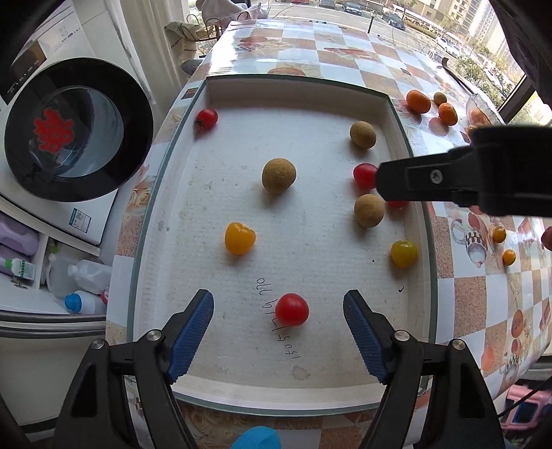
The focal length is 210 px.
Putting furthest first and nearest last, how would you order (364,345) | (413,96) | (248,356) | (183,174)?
(413,96), (183,174), (248,356), (364,345)

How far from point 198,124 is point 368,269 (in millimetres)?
208

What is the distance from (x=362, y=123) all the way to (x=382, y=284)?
5.75 inches

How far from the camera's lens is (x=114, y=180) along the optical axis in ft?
1.690

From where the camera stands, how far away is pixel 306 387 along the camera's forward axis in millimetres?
125

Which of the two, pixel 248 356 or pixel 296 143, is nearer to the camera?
pixel 248 356

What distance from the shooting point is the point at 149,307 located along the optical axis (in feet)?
0.434

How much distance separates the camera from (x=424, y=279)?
13.1cm

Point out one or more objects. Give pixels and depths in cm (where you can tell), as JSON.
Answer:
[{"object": "white shallow tray", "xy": [311, 375], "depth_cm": 12.8}, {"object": "washing machine", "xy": [68, 138]}, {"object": "red cherry tomato", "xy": [291, 309], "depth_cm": 12.7}]

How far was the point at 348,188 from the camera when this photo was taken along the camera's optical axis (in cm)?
17.4

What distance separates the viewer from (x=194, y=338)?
0.083 metres

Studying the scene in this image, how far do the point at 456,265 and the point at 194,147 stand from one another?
0.291 meters

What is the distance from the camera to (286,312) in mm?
127

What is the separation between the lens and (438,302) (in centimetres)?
14.8

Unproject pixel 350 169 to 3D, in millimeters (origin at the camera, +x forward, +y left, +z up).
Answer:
(180, -66, 60)

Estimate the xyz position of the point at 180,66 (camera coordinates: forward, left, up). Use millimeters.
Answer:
(680, 453, 788)

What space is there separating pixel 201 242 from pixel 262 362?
0.099 meters

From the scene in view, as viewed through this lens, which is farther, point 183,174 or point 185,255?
point 183,174
